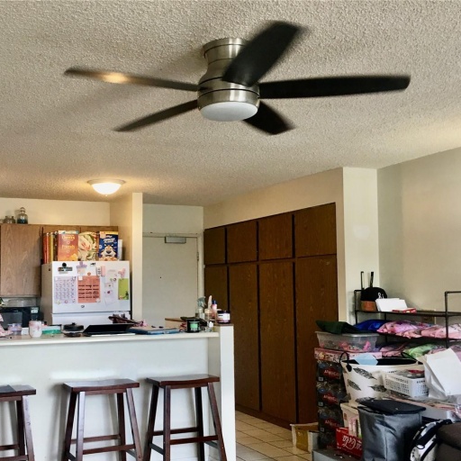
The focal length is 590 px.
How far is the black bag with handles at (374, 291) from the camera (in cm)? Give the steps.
Endpoints: (373, 271), (373, 310)
Real size ≈ 31.1 cm
Size in the image = 310 - 271 = 39 px
Depth = focal length · real size / size in the image = 590 · 31.1 / 39 = 470.5 cm
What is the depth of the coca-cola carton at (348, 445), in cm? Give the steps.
Endpoints: (337, 428), (360, 457)
Real size ≈ 24.4 cm
Size in the image = √((360 - 337)² + (457 - 428)²) = 37 px
Depth = focal length · real size / size in the image = 590 · 24.4 / 37 = 389.1 cm
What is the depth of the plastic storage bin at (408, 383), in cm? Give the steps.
Endpoints: (383, 384), (426, 384)
Real size ≈ 27.6 cm
Size in the image = 426 - 383 = 43 px
Depth = focal length · real size / size in the image = 590 · 27.6 / 43 = 378.7 cm
